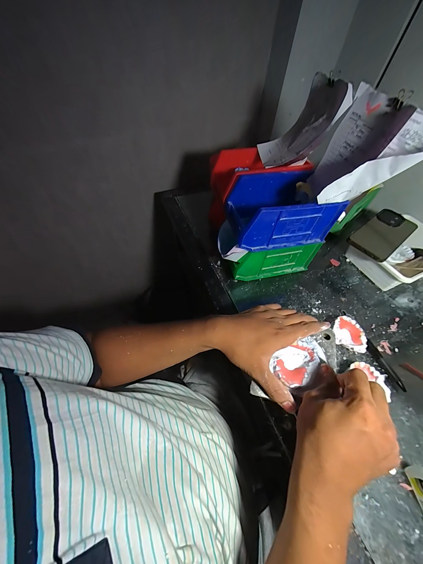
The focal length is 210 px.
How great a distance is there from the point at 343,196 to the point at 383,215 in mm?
241

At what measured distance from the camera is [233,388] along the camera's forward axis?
0.455 m

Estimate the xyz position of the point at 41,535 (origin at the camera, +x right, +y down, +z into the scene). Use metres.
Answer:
(-0.111, 0.166, 0.138)

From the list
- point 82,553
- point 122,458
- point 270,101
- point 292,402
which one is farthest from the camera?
point 270,101

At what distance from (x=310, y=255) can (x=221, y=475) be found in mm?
394

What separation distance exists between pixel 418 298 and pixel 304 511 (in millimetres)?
439

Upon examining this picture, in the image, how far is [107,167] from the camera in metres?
0.568

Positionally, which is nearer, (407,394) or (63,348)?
(63,348)

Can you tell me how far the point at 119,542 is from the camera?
0.170 metres

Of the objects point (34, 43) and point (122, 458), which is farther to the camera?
point (34, 43)

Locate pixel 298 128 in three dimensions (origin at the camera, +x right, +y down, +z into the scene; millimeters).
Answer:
(155, -271, 373)

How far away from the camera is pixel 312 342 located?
12.92 inches

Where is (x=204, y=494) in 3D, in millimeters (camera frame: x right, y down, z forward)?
(-8, 245, 242)

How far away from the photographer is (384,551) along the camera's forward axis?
234 millimetres

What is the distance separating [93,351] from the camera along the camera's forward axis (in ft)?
1.119

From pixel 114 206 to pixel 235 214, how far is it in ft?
1.512

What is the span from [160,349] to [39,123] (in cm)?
60.0

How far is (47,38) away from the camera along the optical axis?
0.306 meters

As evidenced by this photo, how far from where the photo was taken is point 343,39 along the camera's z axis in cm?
48.3

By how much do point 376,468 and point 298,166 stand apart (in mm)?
420

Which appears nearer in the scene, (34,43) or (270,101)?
(34,43)

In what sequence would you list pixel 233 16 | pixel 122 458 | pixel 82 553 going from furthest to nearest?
1. pixel 233 16
2. pixel 122 458
3. pixel 82 553

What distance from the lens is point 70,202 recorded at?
63.2 cm
